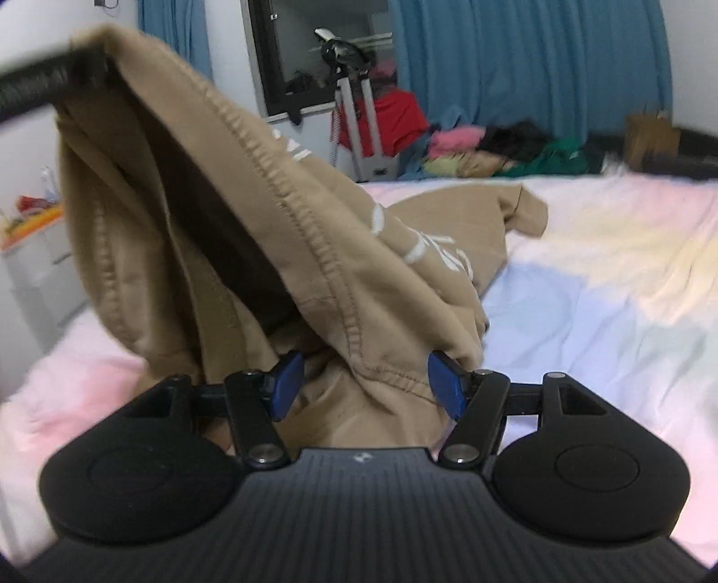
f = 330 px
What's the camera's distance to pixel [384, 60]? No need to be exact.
~1.5 metres

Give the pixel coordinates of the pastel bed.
[606, 278]

